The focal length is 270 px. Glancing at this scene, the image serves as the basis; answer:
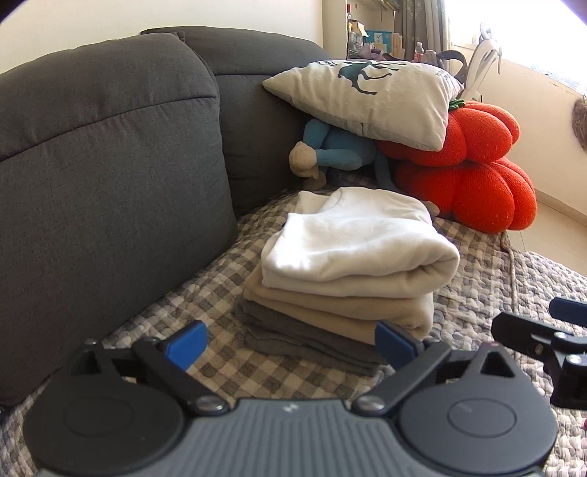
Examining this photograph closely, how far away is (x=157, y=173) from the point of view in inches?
12.55

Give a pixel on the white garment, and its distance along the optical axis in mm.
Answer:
(361, 238), 249 mm

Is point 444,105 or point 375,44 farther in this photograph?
point 375,44

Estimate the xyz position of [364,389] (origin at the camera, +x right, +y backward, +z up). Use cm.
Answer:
(8.0, -25.9, -13.8)

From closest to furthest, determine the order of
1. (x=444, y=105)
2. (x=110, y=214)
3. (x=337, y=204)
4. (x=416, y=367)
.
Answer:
1. (x=416, y=367)
2. (x=110, y=214)
3. (x=337, y=204)
4. (x=444, y=105)

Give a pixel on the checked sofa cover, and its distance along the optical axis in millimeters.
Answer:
(220, 293), 364 millimeters

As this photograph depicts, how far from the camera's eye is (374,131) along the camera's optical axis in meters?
0.454

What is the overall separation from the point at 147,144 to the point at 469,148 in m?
0.557

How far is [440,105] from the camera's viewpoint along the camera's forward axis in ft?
1.327

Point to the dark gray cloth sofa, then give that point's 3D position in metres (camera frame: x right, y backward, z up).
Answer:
(110, 165), at (-0.220, -0.271, 0.114)

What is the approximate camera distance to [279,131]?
517 millimetres

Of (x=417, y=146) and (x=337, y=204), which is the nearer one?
(x=337, y=204)

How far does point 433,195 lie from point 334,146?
0.746ft

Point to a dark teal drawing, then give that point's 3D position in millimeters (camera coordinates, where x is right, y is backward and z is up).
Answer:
(353,72), at (134, -472, 393)

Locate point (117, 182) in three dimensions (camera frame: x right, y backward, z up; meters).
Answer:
(-0.210, -0.279, 0.092)

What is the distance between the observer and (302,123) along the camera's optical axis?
1.795 ft

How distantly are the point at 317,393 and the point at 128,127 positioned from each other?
397mm

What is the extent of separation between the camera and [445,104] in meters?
0.409

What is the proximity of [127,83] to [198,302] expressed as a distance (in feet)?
1.091

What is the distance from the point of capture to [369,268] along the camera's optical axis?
0.709 feet

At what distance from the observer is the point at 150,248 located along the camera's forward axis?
323 millimetres
